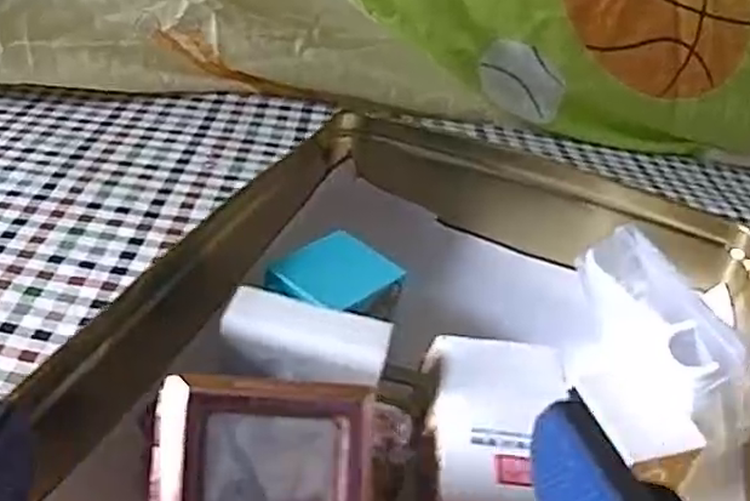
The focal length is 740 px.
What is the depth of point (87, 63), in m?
0.442
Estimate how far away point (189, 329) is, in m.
0.231
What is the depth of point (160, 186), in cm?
36.4
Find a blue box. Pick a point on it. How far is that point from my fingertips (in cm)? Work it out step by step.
Where the fingertips would meet: at (278, 406), depth ~ 13.1 cm
Blue box: at (338, 273), depth ~ 23.8 cm
Ahead = object depth - fingertip depth = 23.8 - 13.1 = 10.7 cm
Right of the fingertips ~ 1.9 cm
Down from the fingertips ~ -1.5 cm
Total distance = sqrt(ahead**2 + right**2 + down**2) = sqrt(10.7**2 + 1.9**2 + (-1.5)**2) = 11.0 cm
